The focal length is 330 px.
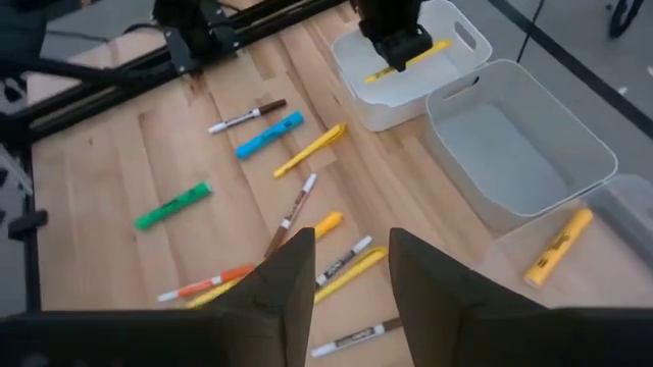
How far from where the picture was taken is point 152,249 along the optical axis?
473mm

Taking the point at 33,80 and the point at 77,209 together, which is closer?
the point at 77,209

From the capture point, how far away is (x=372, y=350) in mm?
382

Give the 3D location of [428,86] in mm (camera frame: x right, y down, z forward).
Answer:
(166, -158, 524)

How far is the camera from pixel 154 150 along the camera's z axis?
1.803 ft

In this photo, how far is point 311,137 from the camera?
20.41 inches

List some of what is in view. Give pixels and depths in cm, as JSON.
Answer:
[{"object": "yellow highlighter", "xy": [557, 246], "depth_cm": 38.3}]

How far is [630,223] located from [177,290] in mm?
560

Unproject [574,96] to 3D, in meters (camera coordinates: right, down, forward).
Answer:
(1.093, -0.389, 1.424)

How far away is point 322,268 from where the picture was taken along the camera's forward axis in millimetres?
429

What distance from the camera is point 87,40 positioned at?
0.697 meters

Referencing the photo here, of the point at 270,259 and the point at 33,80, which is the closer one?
the point at 270,259

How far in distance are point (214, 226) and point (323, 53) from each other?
35.4 centimetres

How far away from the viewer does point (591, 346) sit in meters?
0.036

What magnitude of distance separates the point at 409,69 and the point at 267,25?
0.920 feet

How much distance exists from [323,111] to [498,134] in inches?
10.33

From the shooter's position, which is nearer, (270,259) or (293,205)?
(270,259)

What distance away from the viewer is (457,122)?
19.28 inches
